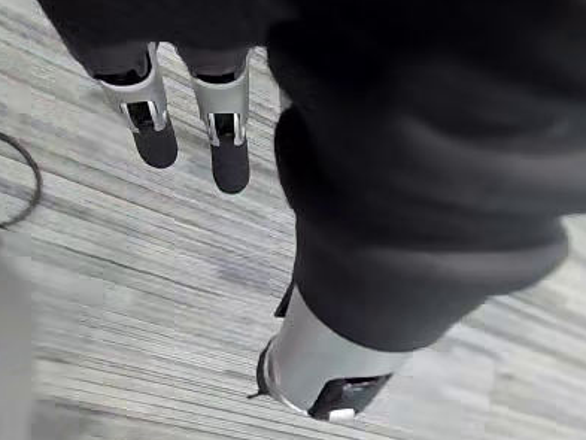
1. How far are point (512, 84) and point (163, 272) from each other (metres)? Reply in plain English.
Straight-line distance, point (512, 84) to point (163, 272): 0.581 m.
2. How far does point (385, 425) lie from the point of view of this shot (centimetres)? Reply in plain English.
Point (385, 425) is at a depth of 73.3 cm.
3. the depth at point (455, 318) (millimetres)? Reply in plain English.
The distance from the camera to point (455, 318) is 102 mm.
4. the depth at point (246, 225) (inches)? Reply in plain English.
From the lens, point (246, 225) is about 25.5 in away.
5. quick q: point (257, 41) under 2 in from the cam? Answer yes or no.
No.
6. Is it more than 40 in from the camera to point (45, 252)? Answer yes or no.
No.
